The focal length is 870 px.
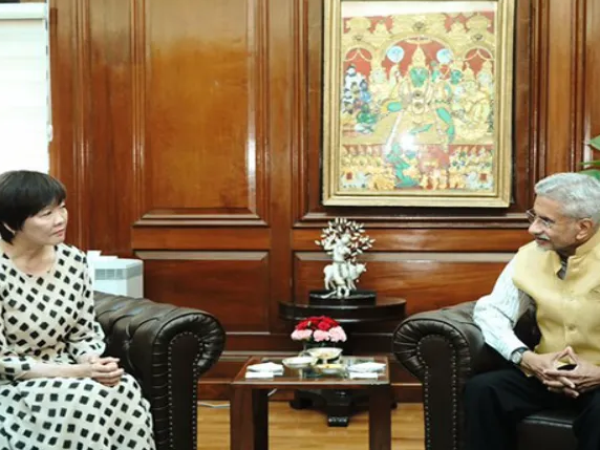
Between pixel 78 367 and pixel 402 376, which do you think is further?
pixel 402 376

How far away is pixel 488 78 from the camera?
15.2 ft

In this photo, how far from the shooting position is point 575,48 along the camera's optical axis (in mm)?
4596

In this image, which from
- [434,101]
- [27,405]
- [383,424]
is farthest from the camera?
[434,101]

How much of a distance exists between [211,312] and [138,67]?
1.41m

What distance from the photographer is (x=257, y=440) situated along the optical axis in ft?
10.4

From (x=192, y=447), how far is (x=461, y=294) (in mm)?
2238

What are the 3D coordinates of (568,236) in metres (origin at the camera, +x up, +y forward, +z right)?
(-0.04, 2.69, 0.84)

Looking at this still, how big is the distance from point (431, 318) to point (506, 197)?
6.66ft

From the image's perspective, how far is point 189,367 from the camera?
2.83 metres

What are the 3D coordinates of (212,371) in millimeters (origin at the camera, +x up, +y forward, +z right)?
(-811, 4814, -483)

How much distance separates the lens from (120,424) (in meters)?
2.44

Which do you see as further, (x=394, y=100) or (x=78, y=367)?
(x=394, y=100)

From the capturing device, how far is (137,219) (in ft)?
16.0

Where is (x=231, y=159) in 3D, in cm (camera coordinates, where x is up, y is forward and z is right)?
(36, 480, -38)

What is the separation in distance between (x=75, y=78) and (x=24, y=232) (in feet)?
8.10

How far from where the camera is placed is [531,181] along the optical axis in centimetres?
466

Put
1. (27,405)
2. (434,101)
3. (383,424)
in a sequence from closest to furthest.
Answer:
(27,405)
(383,424)
(434,101)

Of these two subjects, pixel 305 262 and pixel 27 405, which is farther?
pixel 305 262

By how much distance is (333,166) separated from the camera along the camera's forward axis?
186 inches

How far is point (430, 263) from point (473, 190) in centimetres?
46

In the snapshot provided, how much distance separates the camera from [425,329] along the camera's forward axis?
2761mm

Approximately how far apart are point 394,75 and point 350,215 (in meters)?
0.80
